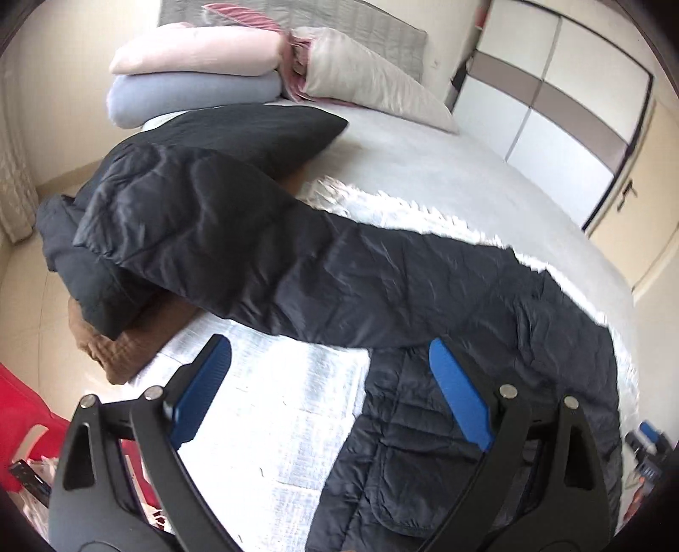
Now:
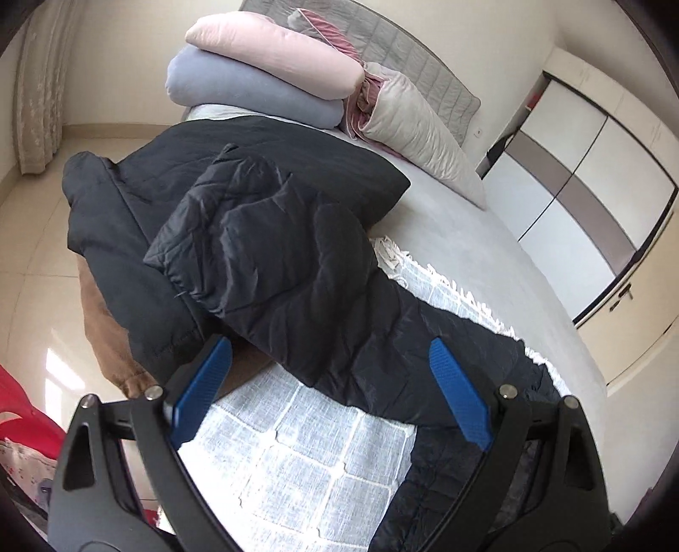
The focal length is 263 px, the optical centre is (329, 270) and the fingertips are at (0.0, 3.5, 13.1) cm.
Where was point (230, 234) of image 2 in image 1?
[122, 206]
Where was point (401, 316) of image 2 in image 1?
[334, 241]
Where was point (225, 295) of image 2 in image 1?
[123, 249]
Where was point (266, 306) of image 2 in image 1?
[155, 249]
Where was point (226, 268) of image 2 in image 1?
[122, 230]
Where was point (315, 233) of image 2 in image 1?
[195, 184]
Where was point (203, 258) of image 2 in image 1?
[106, 228]
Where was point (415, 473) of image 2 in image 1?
[368, 404]
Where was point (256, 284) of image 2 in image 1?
[143, 234]
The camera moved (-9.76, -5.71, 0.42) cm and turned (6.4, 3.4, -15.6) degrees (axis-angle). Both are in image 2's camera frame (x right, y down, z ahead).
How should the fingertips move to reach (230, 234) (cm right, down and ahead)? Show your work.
Same point in image 1: (122, 206)
Lens distortion: too large to triangulate
Estimated depth ≈ 16.1 cm
Right of the camera ≈ -6.4 cm
Down from the camera ≈ -2.3 cm
From the fingertips = (right, down, depth) − fingertips = (-6.4, -2.3, 16.1) − (0.0, 3.5, 13.1) = (-6.4, -5.8, 3.0) cm
Would the fingertips close on that exact spot? no
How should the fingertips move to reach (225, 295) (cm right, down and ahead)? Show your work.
Same point in image 1: (123, 249)
Lens distortion: too large to triangulate
Estimated depth ≈ 15.2 cm
Right of the camera ≈ -6.3 cm
Down from the camera ≈ 1.5 cm
From the fingertips = (right, down, depth) − fingertips = (-6.3, 1.5, 15.2) − (0.0, 3.5, 13.1) = (-6.3, -2.0, 2.1) cm
Would the fingertips close on that exact spot? no
